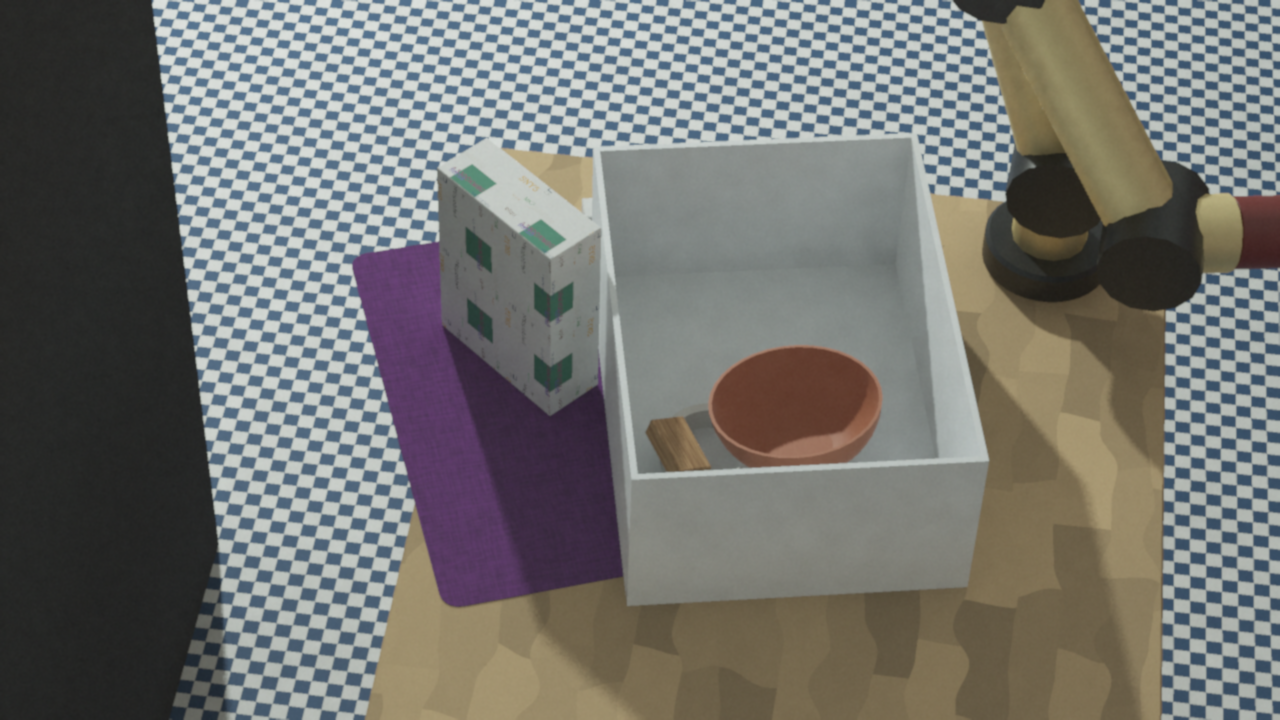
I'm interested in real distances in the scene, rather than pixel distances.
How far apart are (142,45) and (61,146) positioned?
0.28 metres

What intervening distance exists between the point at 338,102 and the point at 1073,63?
64.52 inches

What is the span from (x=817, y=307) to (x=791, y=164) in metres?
0.15

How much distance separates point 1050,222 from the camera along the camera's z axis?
9.200ft

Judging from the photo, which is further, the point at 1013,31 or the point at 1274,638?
the point at 1274,638

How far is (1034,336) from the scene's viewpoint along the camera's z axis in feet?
9.32

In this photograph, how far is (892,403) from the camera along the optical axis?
9.101 ft

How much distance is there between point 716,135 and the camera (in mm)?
4045

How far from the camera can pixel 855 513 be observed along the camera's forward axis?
2.54m

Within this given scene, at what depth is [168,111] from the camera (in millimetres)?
4049

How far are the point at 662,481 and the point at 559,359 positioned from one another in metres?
0.26

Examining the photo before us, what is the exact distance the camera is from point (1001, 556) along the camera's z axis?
8.726ft

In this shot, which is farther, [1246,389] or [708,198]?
[1246,389]

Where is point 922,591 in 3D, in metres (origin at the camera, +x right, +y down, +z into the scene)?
(0.248, 0.203, 2.631)

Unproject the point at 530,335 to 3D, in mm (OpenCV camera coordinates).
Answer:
(-99, -22, 2705)

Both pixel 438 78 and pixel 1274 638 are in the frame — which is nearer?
pixel 1274 638

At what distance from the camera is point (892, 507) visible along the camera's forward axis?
100.12 inches
